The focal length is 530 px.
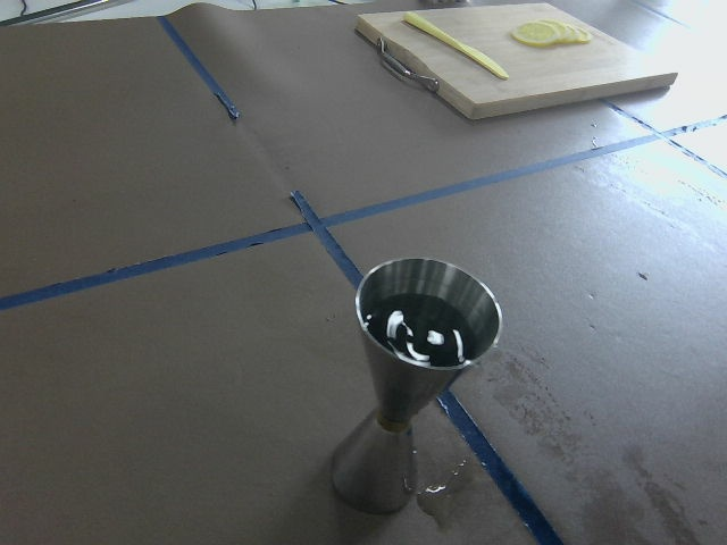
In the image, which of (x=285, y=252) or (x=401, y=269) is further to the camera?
(x=285, y=252)

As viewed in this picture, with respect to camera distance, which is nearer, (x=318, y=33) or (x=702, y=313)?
(x=702, y=313)

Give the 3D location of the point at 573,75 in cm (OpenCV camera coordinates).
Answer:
(23.3, -22.4, 58.9)

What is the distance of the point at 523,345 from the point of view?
318mm

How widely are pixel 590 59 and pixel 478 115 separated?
0.736ft

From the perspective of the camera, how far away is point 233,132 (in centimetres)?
44.8

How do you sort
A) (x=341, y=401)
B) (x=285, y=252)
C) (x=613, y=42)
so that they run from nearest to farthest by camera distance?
(x=341, y=401)
(x=285, y=252)
(x=613, y=42)

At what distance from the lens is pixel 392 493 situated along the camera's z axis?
0.758 feet

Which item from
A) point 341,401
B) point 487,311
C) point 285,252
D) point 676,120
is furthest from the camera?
point 676,120

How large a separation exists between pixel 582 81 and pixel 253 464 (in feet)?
1.768

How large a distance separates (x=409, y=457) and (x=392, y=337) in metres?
0.078

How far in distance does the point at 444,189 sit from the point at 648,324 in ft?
0.582

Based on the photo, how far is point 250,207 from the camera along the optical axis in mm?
378

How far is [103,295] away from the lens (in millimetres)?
304

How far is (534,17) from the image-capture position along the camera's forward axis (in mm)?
719

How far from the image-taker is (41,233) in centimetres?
33.3

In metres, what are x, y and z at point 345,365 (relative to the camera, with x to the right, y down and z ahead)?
(-0.010, 0.049, 0.291)

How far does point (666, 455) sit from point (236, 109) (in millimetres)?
416

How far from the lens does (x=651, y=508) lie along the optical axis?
0.253m

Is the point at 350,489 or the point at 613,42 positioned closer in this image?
the point at 350,489

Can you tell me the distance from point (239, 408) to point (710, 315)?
0.315 meters

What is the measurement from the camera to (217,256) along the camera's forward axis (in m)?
0.339

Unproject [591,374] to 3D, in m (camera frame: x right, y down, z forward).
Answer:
(0.133, 0.058, 0.308)
